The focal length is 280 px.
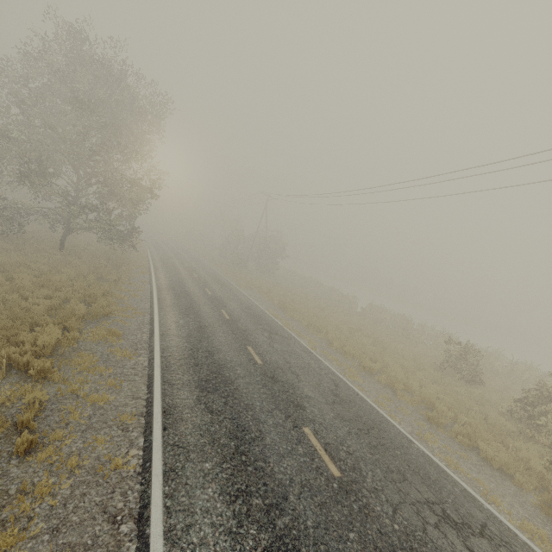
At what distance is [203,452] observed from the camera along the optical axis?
570cm

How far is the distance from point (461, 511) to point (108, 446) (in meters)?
7.55

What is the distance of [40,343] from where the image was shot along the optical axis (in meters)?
7.58

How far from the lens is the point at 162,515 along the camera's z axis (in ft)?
14.2

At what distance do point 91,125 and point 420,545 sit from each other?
21.7 meters

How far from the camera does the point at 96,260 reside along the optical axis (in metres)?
20.8

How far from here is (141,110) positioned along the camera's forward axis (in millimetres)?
19172

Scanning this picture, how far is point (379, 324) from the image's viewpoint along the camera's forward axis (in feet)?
87.2

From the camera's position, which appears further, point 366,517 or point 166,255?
point 166,255

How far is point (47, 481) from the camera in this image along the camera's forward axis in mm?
4531

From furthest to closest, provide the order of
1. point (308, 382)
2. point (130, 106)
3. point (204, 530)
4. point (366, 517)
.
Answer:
point (130, 106), point (308, 382), point (366, 517), point (204, 530)

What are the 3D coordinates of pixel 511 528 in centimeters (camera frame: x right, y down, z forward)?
(509, 546, 597)

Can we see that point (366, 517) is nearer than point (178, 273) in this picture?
Yes

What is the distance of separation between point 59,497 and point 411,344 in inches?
832

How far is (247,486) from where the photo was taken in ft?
16.9

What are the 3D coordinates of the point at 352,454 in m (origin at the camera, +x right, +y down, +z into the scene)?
(1.88, 4.38, 6.78)

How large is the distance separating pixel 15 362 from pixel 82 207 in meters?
13.3

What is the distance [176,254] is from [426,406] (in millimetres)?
32086

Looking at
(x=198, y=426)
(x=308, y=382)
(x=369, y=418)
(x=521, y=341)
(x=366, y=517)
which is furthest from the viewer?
(x=521, y=341)

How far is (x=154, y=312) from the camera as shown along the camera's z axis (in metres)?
13.2

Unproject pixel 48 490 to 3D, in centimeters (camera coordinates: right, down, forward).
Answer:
(-355, 335, 431)

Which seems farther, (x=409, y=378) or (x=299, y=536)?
(x=409, y=378)

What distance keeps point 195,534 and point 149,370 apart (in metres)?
5.05
